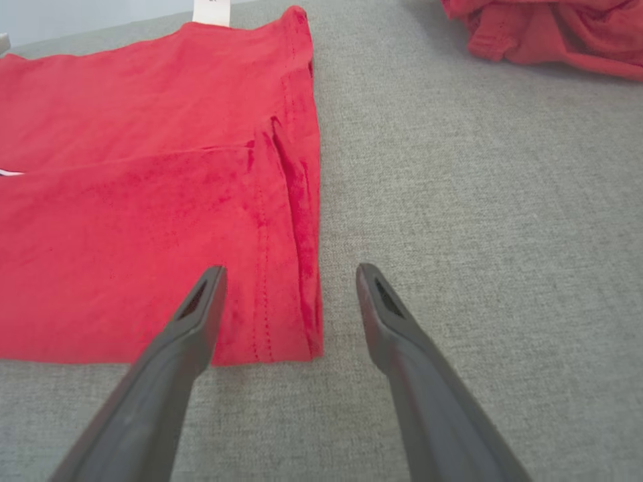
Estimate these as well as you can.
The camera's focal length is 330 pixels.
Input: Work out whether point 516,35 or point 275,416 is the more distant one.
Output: Point 516,35 sits farther back.
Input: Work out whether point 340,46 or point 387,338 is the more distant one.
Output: Point 340,46 sits farther back.
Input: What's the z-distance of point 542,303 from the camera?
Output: Approximately 0.127 m.
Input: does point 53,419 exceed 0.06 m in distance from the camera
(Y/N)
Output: Y
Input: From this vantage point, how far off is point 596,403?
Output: Looks like 0.107 m.
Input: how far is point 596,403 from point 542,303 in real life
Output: Estimated: 0.037 m.
